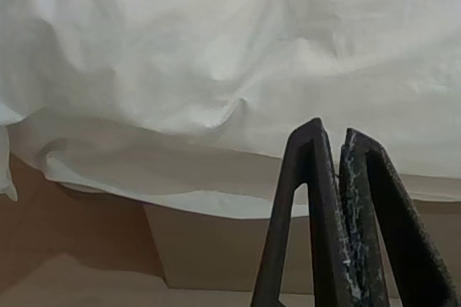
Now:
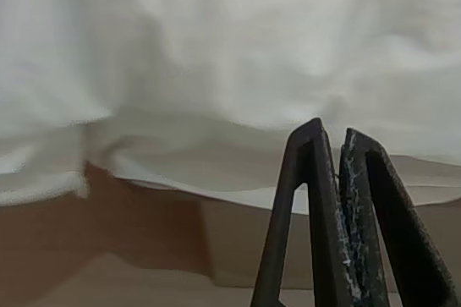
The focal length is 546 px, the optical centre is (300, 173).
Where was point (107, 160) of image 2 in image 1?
[40, 162]
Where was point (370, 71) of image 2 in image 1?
[277, 75]
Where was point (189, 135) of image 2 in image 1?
[115, 139]
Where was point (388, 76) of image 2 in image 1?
[295, 81]
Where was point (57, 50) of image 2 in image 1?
out of view
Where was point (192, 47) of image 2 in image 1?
[91, 52]
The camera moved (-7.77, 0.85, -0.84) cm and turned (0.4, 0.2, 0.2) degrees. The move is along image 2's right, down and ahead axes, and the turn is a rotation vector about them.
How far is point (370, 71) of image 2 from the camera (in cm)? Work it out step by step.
In image 1: (277, 75)
Lens distortion: small
Without the rotation = (277, 75) rotated by (-0.4, -0.2, -0.2) degrees = (275, 79)
Disparity in x = 275 − 370 = -95 px
Pixels from centre = 275 − 300 = -25 px
Depth = (focal length × move right − pixels from centre × move ahead) / disparity = (546 × (-7.77) − (-25) × (-0.84)) / (-95) = (-4242.42 − 21) / (-95) = -4263.42 / (-95) = 44.9 cm
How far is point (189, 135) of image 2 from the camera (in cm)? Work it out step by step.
In image 1: (115, 139)
Lens distortion: small
Without the rotation = (115, 139) rotated by (-0.4, -0.2, -0.2) degrees = (113, 143)
Disparity in x = 113 − 189 = -76 px
Pixels from centre = 113 − 300 = -187 px
Depth = (focal length × move right − pixels from centre × move ahead) / disparity = (546 × (-7.77) − (-187) × (-0.84)) / (-76) = (-4242.42 − 157.08) / (-76) = -4399.5 / (-76) = 57.9 cm
